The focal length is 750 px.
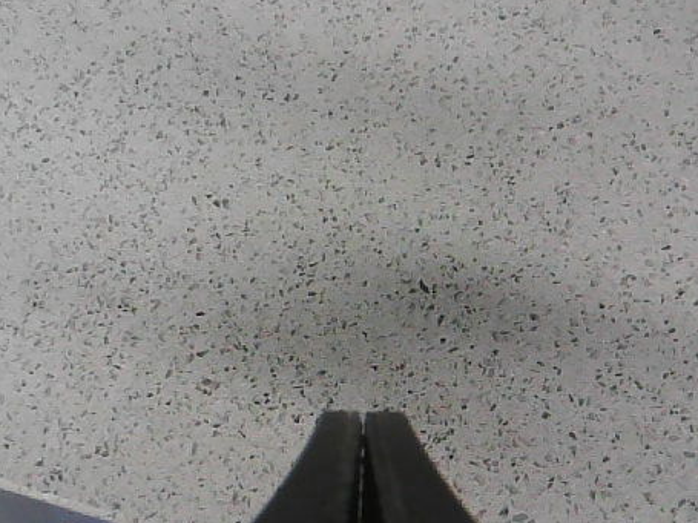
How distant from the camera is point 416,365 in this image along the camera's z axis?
0.259 meters

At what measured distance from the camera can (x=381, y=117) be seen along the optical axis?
0.294m

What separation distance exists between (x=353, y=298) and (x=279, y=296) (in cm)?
2.7

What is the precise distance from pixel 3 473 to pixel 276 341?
10.2cm

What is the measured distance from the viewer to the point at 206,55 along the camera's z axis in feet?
1.015

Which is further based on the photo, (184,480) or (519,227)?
(519,227)

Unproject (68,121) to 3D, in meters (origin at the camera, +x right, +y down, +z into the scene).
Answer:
(-0.111, -0.055, 0.304)

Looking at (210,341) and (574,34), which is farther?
(574,34)

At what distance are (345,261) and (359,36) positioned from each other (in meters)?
0.096

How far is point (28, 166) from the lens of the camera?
29.8 centimetres

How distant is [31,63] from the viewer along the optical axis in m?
0.314

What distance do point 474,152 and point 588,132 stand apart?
43 millimetres

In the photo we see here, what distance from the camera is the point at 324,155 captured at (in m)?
0.291

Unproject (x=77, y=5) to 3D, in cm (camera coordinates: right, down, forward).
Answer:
(-11.3, -10.6, 32.2)

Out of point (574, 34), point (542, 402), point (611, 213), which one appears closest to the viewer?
point (542, 402)

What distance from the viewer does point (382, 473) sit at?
9.2 cm

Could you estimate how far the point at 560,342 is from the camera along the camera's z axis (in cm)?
25.8

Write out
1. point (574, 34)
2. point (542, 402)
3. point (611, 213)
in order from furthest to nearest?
point (574, 34), point (611, 213), point (542, 402)

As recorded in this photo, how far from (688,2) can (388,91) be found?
0.399 ft

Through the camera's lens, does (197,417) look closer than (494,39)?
Yes

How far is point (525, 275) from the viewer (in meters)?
0.267

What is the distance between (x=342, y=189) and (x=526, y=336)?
0.087m

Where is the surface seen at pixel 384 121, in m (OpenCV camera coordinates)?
(0.014, -0.054, 0.293)
